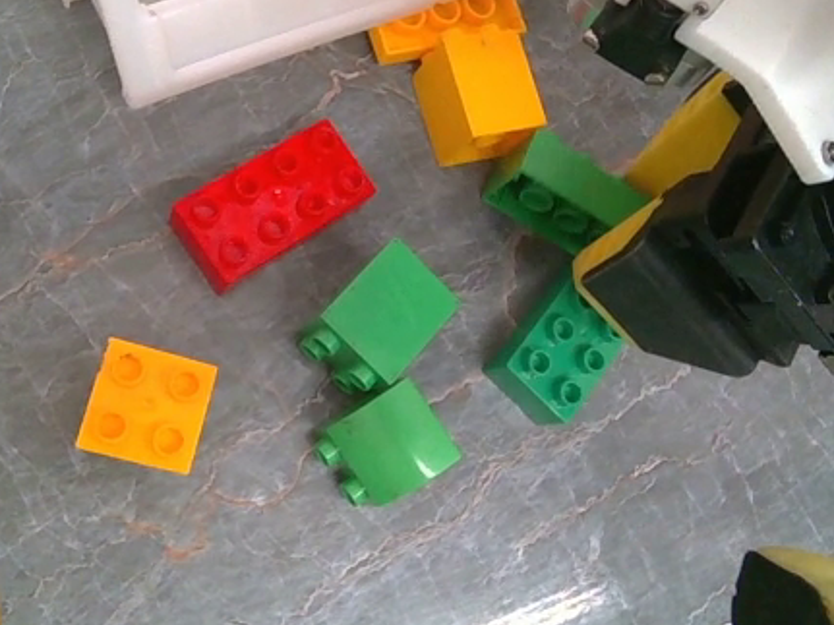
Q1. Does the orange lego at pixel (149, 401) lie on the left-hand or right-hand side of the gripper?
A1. left

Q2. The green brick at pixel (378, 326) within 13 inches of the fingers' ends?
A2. Yes.

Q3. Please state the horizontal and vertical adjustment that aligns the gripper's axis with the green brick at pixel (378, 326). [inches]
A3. right by 0.2, down by 1.6

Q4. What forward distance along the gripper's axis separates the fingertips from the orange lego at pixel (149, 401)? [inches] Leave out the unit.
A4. 4.3

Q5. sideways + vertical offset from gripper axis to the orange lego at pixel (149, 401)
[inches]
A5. left by 2.3, down by 1.7

